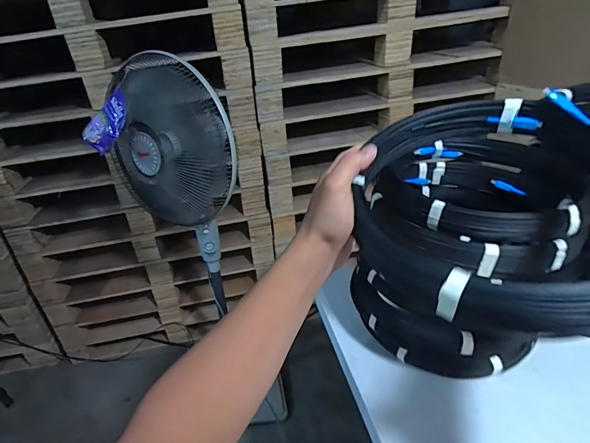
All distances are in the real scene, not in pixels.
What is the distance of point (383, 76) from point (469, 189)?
0.735m

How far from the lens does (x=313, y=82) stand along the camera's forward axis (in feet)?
4.097

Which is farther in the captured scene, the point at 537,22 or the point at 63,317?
the point at 63,317

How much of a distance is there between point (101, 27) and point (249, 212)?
768 millimetres

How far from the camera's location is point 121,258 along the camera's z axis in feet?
4.562

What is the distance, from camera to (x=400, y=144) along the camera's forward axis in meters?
0.449

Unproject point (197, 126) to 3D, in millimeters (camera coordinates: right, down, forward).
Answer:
(-247, -238, 892)

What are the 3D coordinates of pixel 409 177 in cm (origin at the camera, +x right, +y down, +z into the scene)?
(20.4, -8.0, 68.4)

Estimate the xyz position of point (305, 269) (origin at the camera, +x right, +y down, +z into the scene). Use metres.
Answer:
(0.009, 0.045, 0.347)

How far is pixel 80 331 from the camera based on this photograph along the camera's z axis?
148.4cm

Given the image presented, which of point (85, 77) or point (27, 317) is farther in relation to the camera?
point (27, 317)

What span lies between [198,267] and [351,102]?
2.890 feet

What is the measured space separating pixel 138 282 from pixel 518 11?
1671mm

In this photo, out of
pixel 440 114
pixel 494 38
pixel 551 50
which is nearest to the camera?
pixel 440 114

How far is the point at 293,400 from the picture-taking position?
1326 millimetres

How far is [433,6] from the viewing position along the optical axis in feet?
5.654

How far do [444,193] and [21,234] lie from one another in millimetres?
1363

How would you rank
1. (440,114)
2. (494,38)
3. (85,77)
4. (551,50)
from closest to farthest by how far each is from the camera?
(440,114) < (85,77) < (551,50) < (494,38)

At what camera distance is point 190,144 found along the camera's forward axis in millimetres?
904

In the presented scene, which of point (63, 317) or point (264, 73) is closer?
point (264, 73)

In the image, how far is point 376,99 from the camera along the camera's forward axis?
1346 mm

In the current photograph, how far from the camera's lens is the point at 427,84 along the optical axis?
1.330m

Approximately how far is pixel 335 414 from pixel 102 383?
988 mm
